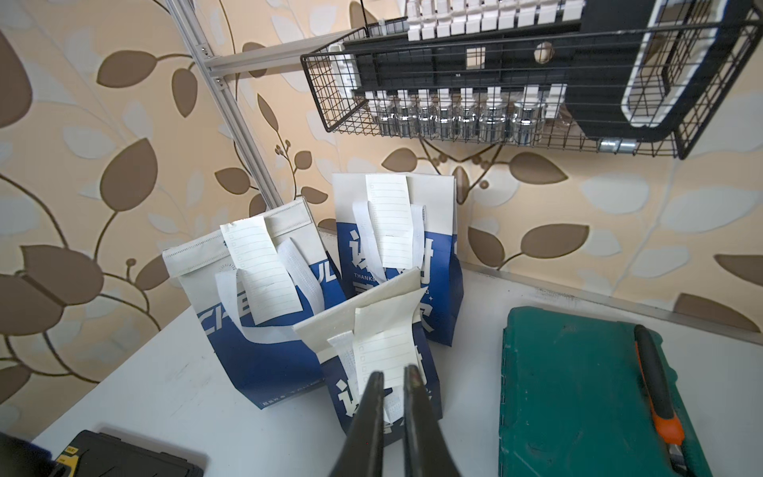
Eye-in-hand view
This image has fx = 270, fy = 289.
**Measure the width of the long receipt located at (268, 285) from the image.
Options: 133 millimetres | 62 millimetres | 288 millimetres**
62 millimetres

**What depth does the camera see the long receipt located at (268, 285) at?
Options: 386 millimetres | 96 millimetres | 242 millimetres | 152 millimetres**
386 millimetres

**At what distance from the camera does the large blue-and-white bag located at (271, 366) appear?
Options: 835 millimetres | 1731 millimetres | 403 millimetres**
403 millimetres

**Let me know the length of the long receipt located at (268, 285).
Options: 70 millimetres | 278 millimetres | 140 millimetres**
140 millimetres

